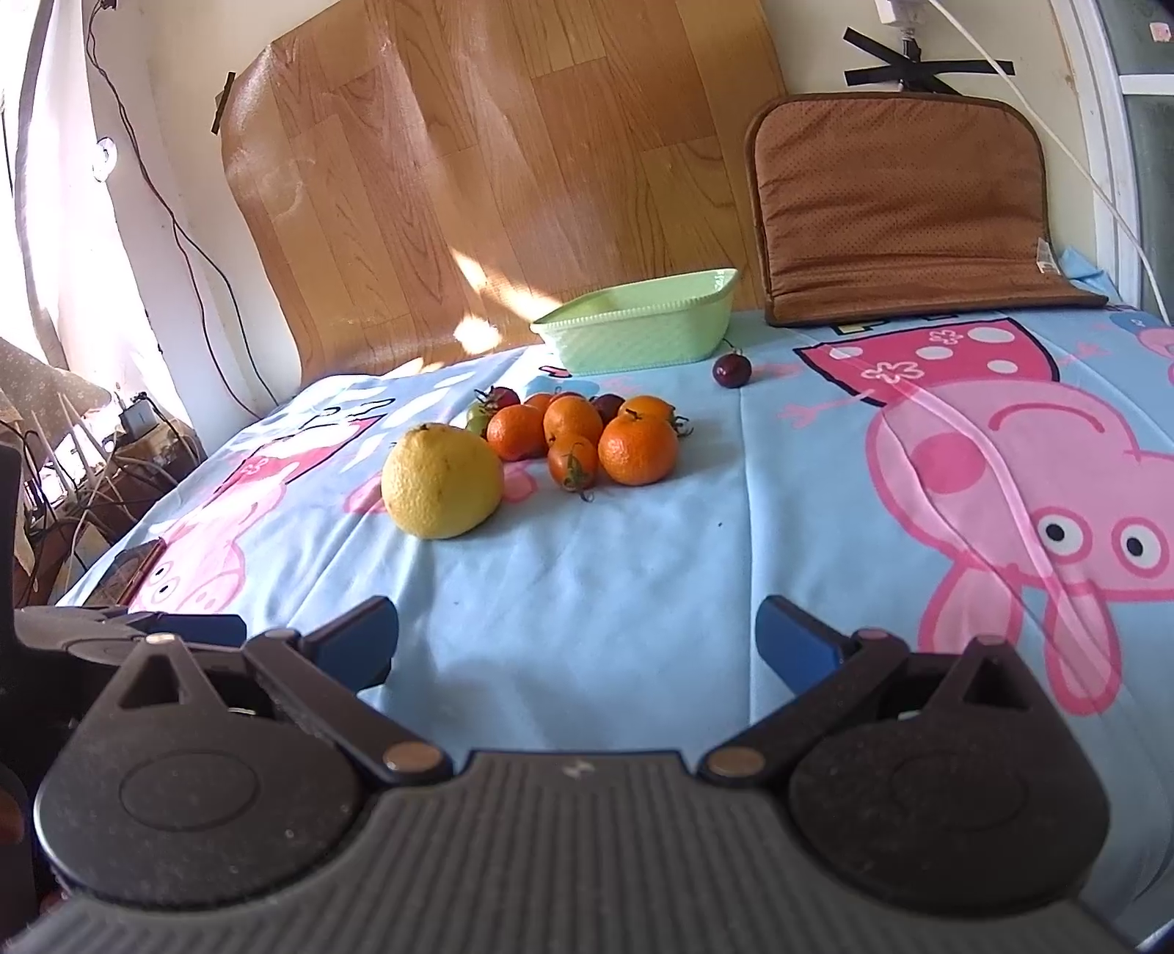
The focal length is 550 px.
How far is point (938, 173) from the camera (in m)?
0.426
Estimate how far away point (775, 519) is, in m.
0.226
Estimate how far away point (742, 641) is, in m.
0.178
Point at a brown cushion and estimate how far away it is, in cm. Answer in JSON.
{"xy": [890, 203], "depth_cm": 46.3}
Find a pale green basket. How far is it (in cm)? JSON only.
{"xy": [674, 319], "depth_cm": 40.3}
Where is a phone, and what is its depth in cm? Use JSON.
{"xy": [132, 564], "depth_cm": 37.6}
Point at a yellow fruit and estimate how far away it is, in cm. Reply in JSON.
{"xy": [442, 475], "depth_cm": 26.5}
